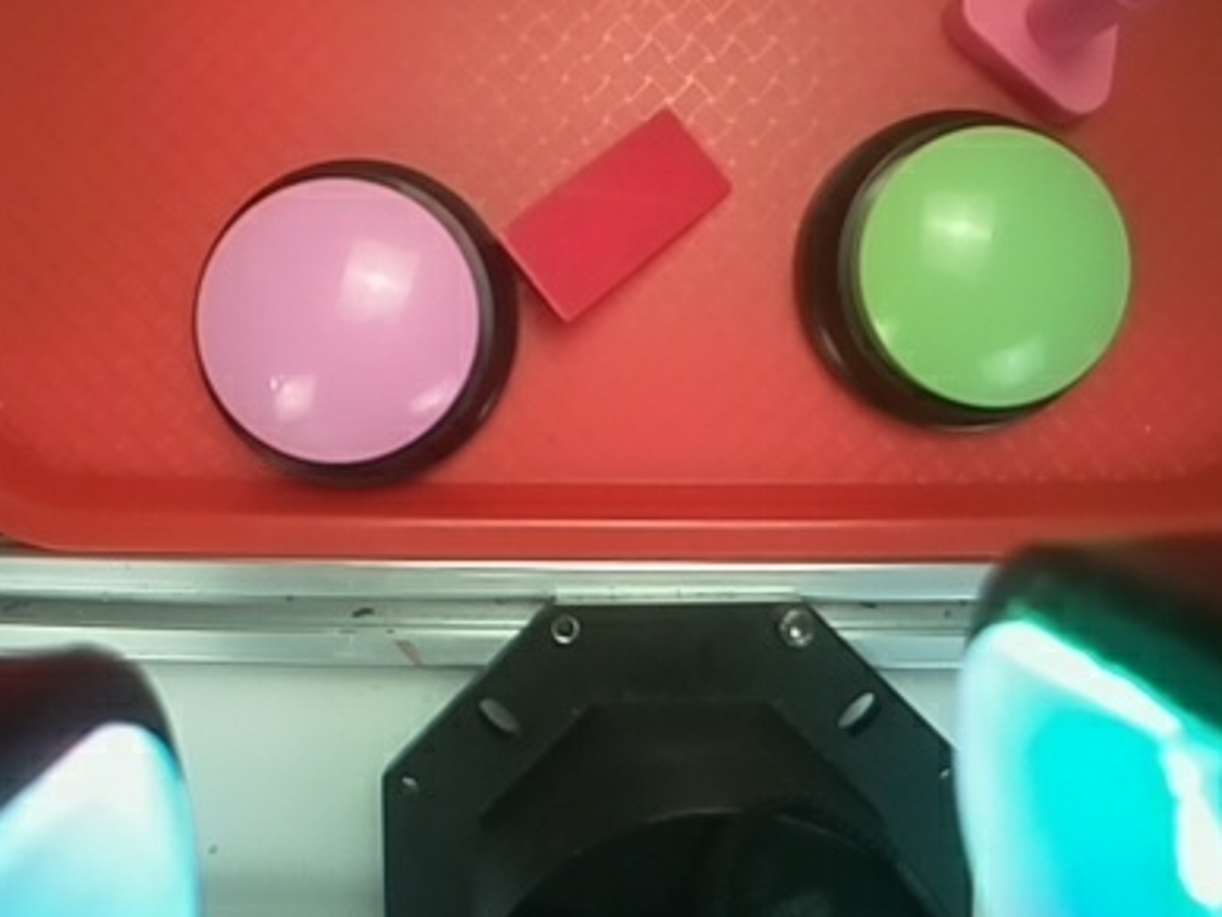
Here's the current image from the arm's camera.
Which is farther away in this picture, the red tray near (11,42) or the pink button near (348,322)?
The red tray
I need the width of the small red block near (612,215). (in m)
0.030 metres
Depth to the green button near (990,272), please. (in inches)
10.1 inches
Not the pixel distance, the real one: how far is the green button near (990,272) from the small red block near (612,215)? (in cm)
9.7 centimetres
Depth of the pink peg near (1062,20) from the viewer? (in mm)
263 millimetres
